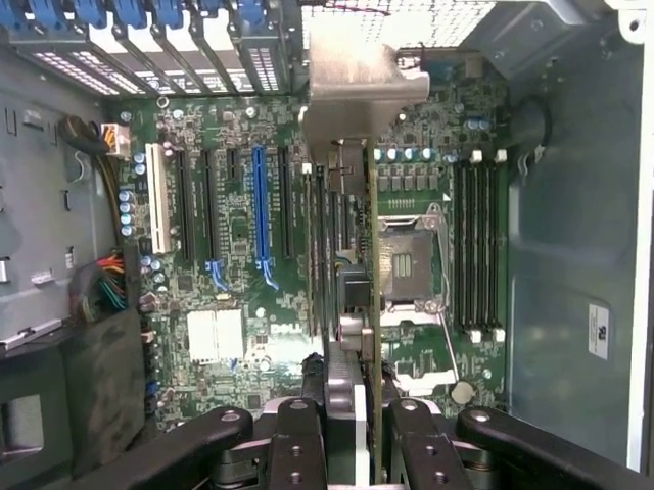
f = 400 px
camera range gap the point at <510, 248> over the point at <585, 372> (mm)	94
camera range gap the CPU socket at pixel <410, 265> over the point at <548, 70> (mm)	79
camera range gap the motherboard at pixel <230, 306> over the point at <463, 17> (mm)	94
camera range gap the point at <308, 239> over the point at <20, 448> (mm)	121
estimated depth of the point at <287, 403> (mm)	107
